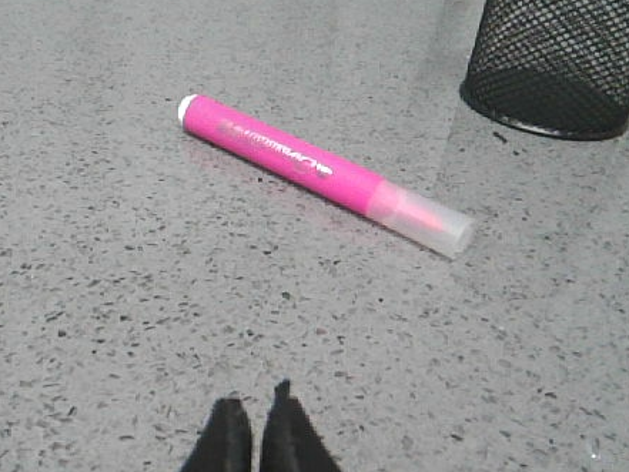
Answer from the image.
From where this photo was taken, how far away is pixel x=184, y=147? Give it in cm. Tell me briefly.
=> Its depth is about 28.8 centimetres.
At what distance from the camera does the magenta pen near x=320, y=173 appear? Give it in cm. Tell me briefly.
=> Around 26.2 centimetres.
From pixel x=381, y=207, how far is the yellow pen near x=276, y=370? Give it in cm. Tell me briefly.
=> This photo doesn't show any yellow pen.
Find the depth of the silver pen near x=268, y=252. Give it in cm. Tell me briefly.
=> I don't see a silver pen.
Checking: how far is pixel x=73, y=341 from pixel x=32, y=300? Give it in cm. Tell me briefly.
=> It comes to 2.2 centimetres.
depth of the scale near x=165, y=152
Give it in cm. Tell me briefly.
=> I don't see a scale.
